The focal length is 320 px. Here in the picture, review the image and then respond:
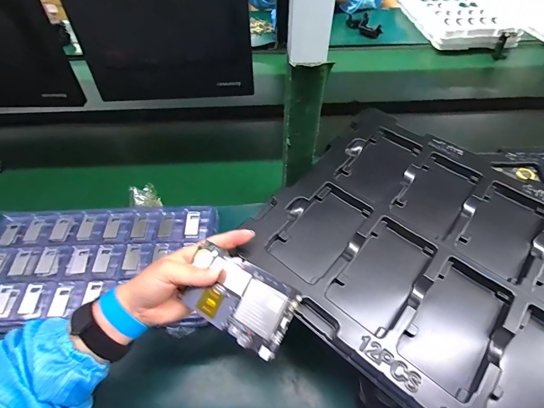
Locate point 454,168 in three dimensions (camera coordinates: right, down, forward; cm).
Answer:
(25.5, -5.0, 44.8)

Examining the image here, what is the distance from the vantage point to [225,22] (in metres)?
0.693

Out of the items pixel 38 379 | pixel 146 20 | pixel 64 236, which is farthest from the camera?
pixel 146 20

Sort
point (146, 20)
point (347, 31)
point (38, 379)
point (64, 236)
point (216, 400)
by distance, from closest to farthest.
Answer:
point (38, 379)
point (216, 400)
point (64, 236)
point (146, 20)
point (347, 31)

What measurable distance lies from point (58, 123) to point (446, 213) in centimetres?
101.7

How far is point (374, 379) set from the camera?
12.24 inches

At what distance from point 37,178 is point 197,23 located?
567 mm

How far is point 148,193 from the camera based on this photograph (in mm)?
608

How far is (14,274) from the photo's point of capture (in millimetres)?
511

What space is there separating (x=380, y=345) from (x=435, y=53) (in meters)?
1.049

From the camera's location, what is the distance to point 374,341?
0.312 m

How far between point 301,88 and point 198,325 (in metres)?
0.360

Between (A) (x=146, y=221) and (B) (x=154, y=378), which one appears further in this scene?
(A) (x=146, y=221)

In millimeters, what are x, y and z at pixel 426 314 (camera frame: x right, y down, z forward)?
(185, 133, 383)

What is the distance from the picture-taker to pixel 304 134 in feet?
1.411

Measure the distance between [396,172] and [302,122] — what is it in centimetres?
15.4

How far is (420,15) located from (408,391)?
4.064ft

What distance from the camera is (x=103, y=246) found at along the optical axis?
0.531 m

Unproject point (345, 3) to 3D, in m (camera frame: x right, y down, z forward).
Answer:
(0.281, -0.763, 1.214)

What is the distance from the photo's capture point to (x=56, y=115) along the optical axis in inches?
34.50

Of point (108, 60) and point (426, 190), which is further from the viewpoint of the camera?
point (108, 60)

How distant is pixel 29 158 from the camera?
105.8 centimetres
